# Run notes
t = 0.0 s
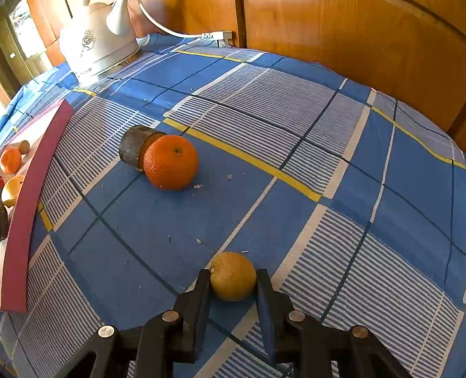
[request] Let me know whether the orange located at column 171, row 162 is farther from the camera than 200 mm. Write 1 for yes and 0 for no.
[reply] 0
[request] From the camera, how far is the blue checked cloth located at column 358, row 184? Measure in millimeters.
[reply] 145
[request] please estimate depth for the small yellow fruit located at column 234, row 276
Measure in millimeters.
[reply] 98
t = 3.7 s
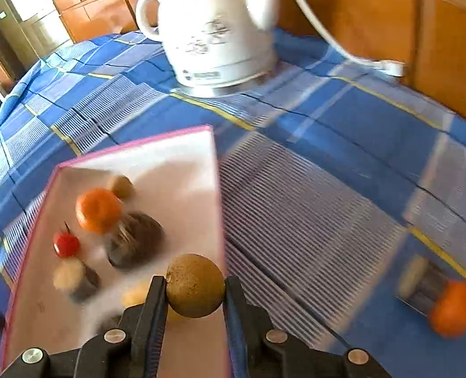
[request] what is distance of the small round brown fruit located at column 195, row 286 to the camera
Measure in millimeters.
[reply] 98
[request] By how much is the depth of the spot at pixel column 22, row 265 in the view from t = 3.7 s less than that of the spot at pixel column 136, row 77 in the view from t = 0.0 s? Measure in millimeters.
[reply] 82
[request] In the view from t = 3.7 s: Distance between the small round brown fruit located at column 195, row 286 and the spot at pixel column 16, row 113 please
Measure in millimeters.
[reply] 777
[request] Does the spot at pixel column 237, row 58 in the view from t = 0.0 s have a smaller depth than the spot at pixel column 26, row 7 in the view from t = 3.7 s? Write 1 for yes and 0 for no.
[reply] 1
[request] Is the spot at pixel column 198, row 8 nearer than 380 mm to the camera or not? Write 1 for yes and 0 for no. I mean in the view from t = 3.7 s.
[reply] 1
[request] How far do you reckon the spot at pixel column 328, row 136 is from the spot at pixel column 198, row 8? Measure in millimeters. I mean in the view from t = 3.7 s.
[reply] 203
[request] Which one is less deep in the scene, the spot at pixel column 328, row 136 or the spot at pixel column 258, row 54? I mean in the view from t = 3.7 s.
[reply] spot at pixel column 328, row 136
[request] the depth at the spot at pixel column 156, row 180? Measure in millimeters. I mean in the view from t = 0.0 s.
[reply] 136
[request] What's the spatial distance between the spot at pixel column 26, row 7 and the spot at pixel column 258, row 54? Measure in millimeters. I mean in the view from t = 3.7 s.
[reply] 4416
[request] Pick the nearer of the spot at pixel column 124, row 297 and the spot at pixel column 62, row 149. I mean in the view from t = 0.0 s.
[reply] spot at pixel column 124, row 297
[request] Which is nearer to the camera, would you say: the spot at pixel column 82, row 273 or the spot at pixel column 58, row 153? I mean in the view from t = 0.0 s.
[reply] spot at pixel column 82, row 273
